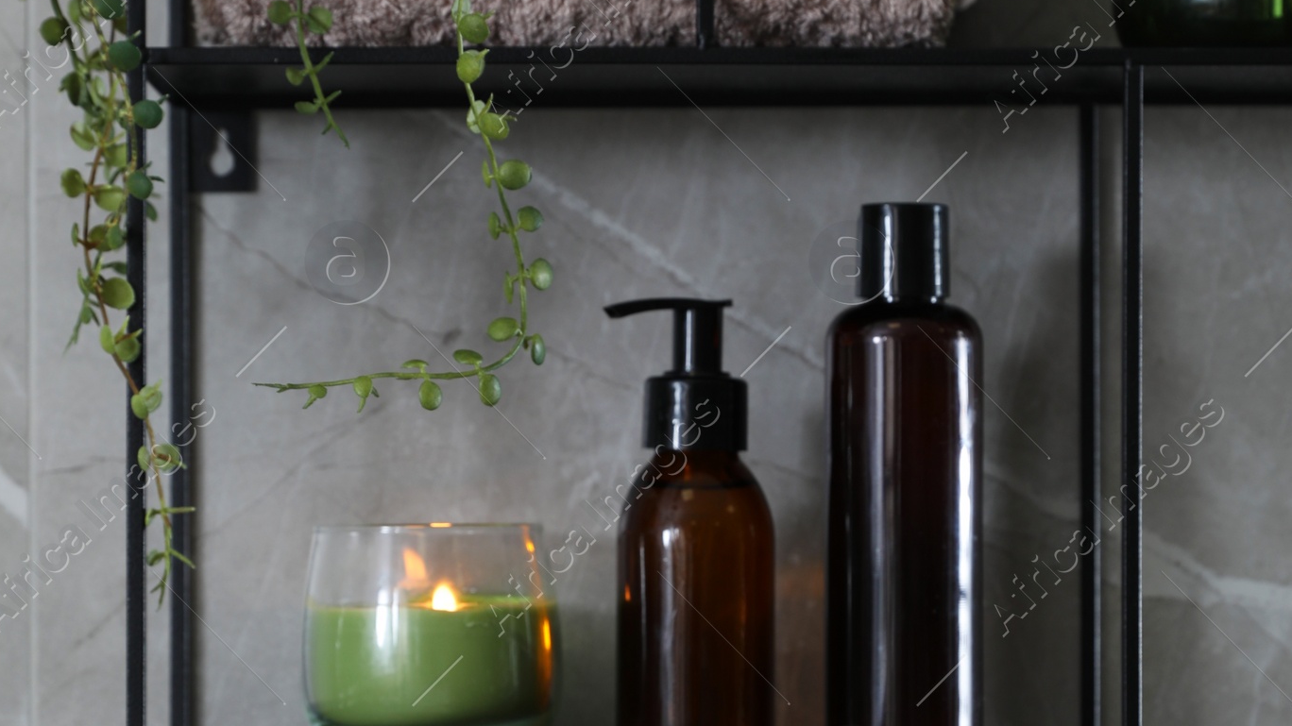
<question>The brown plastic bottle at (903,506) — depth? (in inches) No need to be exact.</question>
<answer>38in.</answer>
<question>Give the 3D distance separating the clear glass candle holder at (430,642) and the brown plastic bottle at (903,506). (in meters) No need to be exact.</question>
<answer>0.16m.</answer>
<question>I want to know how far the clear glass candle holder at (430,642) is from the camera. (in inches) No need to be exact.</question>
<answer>37in.</answer>
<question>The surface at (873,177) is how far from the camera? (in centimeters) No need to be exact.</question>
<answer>105cm.</answer>
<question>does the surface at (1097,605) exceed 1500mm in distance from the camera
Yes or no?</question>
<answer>No.</answer>
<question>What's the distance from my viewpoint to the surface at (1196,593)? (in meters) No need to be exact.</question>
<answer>1.05m.</answer>
